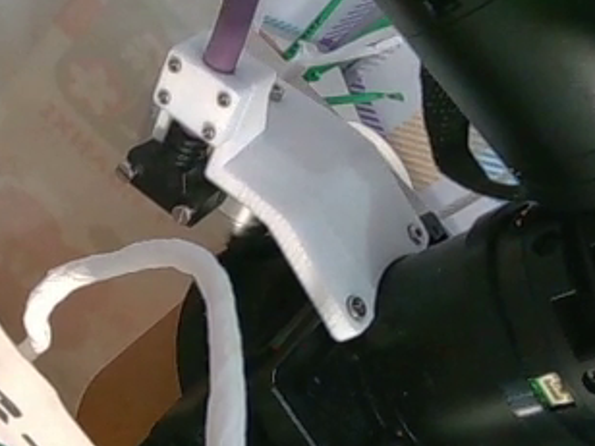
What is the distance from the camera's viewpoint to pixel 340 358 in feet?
0.580

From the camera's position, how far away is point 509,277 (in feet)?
0.521

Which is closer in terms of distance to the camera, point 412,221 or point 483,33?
point 483,33

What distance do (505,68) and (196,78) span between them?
76 millimetres

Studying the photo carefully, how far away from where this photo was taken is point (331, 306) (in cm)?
17.4

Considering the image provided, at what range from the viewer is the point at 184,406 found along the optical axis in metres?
0.166

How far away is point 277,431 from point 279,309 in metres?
0.035

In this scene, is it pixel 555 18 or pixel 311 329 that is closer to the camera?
pixel 555 18

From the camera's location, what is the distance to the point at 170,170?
0.185m

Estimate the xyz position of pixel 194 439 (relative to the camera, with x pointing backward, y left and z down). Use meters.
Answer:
(-0.162, 0.022, 0.047)

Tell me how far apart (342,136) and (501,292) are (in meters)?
0.062

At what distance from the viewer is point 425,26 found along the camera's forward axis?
120 millimetres

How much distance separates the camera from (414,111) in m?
0.919

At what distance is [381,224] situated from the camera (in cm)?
19.5

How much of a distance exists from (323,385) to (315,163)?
0.053 m

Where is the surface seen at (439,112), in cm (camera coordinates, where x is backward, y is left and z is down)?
(-15.6, -2.8, -2.2)

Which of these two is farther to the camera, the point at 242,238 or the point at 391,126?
the point at 391,126

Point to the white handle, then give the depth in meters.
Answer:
(223, 410), 0.085 meters
